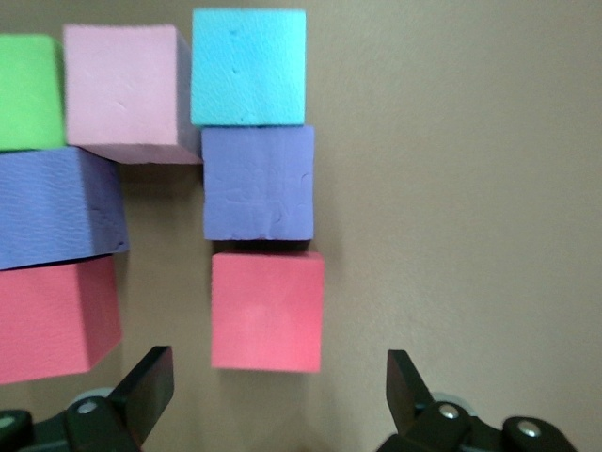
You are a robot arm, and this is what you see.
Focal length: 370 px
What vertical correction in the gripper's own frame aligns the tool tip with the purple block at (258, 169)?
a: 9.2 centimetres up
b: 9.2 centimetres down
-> a
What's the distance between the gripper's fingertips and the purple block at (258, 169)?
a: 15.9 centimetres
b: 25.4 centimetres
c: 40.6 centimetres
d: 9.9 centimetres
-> d
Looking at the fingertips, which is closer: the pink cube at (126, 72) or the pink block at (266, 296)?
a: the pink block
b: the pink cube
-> a
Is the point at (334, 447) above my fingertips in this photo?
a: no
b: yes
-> a
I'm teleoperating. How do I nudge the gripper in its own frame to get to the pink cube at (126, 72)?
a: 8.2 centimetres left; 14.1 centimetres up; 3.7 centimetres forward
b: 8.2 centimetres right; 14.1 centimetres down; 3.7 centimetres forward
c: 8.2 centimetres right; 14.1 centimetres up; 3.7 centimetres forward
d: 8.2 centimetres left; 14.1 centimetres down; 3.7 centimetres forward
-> a
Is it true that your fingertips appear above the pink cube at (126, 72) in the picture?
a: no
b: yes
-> a
